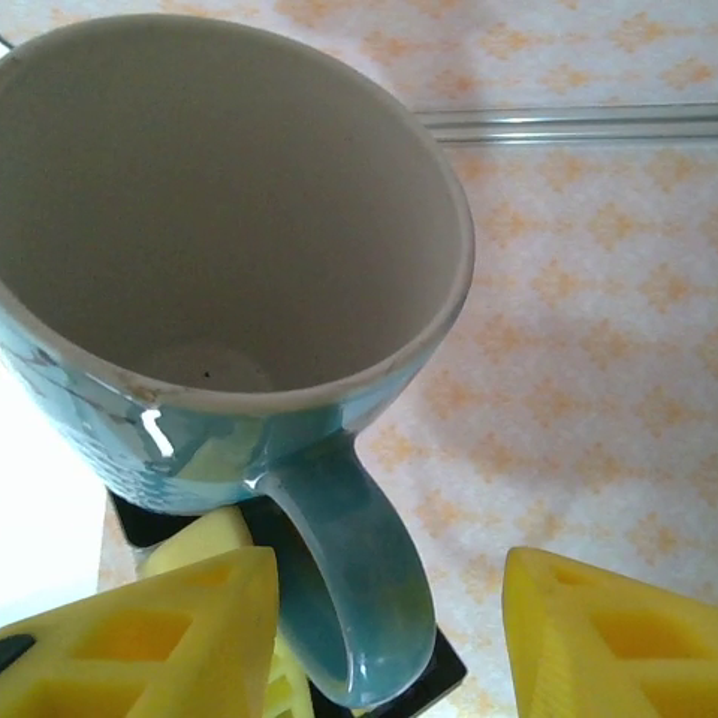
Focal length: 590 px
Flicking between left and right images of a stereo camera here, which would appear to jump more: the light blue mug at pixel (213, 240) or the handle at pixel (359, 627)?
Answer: the handle
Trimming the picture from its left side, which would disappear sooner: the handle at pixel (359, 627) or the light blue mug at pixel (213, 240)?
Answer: the light blue mug
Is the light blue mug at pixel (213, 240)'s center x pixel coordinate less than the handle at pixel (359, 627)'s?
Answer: yes
